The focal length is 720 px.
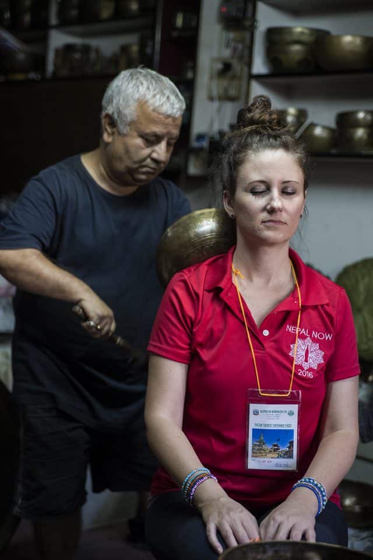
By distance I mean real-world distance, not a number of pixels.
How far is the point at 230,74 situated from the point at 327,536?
283cm

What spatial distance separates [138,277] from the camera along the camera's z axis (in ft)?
6.77

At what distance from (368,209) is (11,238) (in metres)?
1.93

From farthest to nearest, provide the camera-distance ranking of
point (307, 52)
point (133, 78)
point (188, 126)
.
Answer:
point (188, 126) > point (307, 52) > point (133, 78)

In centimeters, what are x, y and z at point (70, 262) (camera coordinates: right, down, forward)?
(-32, -5, 197)

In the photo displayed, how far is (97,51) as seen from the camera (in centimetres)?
435

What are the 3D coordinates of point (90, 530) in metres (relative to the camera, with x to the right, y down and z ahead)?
(-0.38, 0.99, 2.87)

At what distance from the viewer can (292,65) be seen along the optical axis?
321 cm

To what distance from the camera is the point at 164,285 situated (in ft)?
5.81

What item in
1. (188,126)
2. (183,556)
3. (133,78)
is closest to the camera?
(183,556)

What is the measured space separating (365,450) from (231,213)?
133 centimetres

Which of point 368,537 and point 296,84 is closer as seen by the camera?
point 368,537

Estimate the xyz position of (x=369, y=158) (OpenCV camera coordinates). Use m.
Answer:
(0.76, -0.50, 2.99)

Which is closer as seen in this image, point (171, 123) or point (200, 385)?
point (200, 385)

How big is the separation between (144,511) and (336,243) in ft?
4.99

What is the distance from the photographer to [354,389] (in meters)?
1.46

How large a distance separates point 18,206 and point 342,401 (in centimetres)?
97

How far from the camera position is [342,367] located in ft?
4.73

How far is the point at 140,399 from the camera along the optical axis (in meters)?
2.17

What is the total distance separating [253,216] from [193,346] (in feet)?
0.92

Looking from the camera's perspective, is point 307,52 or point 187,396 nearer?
point 187,396

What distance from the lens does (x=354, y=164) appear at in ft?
10.8

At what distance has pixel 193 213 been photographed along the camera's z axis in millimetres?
1719
